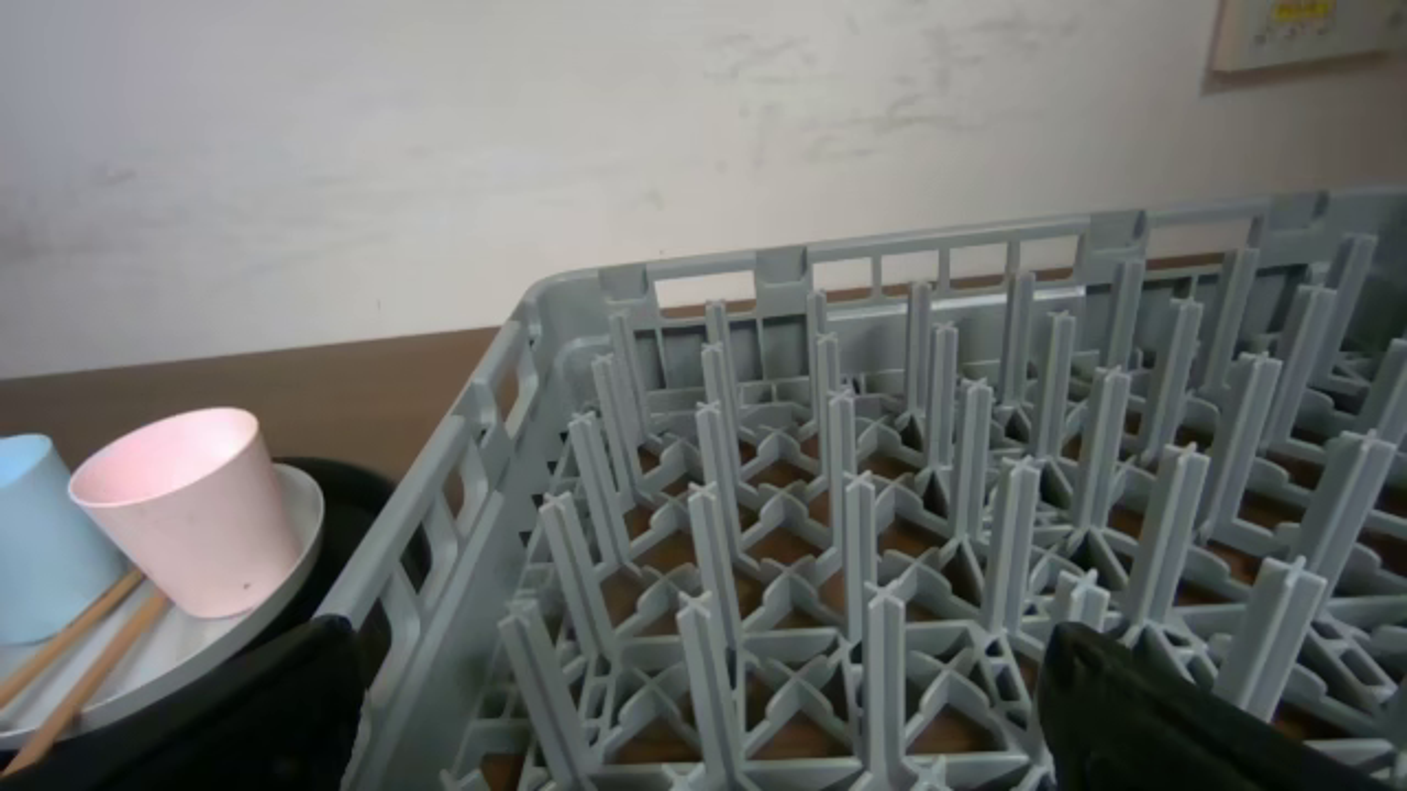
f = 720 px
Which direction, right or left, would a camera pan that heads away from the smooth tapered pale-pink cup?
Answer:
right
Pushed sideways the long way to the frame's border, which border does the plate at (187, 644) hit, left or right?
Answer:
right
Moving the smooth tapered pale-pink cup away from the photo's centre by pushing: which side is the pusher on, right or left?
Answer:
right
